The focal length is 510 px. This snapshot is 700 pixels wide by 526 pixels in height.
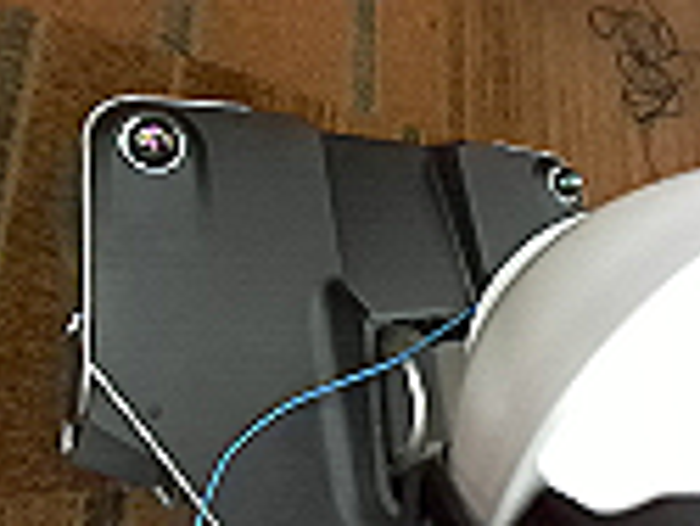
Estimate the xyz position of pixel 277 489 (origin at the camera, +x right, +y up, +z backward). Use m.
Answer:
(-0.059, -0.185, -0.419)

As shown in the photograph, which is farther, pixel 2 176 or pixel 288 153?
pixel 2 176

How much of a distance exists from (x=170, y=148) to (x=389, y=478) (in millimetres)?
349

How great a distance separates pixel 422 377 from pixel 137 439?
0.23 metres

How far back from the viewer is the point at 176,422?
0.41 m

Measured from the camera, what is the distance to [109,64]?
0.74 m

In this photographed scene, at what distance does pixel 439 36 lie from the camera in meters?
1.06

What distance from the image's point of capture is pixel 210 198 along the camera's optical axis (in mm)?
475

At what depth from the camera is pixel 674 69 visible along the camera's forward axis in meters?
1.51

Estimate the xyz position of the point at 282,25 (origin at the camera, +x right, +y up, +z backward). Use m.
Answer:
(-0.115, 0.412, -0.886)

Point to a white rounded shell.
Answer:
(663,338)

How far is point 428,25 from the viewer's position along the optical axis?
1049mm

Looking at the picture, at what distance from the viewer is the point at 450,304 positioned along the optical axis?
603 millimetres

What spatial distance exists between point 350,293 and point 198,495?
20.9 centimetres

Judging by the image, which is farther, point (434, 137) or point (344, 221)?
point (434, 137)

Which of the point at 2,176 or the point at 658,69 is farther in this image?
the point at 658,69

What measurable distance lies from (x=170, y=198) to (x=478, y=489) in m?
0.39

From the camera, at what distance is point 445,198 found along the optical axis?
2.083 feet
